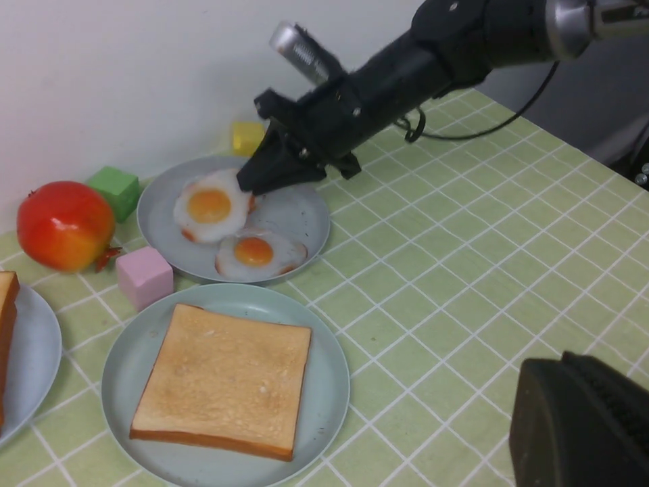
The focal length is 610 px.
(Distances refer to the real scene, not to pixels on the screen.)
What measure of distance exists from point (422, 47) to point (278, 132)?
0.14 meters

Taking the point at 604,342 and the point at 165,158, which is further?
the point at 165,158

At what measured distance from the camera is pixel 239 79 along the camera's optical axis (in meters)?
0.65

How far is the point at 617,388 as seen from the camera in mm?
101

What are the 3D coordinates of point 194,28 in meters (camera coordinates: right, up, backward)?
(-0.121, 0.201, -0.573)

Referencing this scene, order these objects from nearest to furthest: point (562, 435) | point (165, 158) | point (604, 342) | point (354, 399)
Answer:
point (562, 435) < point (354, 399) < point (604, 342) < point (165, 158)

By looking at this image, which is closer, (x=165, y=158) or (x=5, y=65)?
(x=5, y=65)

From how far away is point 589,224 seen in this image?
27.73 inches

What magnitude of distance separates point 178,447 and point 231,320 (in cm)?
10.8

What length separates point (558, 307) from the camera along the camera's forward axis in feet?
1.96

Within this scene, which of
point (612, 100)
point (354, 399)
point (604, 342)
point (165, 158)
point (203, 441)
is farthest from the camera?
point (612, 100)

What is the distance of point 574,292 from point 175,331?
0.40 metres

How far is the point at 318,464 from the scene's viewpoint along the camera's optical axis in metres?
0.44

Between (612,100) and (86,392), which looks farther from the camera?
(612,100)

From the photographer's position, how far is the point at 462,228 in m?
0.67

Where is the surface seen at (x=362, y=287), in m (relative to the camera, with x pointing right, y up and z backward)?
(0.036, -0.041, -0.578)

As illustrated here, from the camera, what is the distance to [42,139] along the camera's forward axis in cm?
53.4

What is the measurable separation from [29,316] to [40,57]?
0.21 metres

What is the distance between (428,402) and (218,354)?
0.569 feet

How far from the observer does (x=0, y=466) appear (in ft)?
1.33

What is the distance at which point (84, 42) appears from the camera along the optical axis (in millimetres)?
506

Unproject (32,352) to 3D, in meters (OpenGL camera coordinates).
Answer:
(-0.223, -0.084, -0.468)

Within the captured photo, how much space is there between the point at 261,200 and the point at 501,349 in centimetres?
28.1
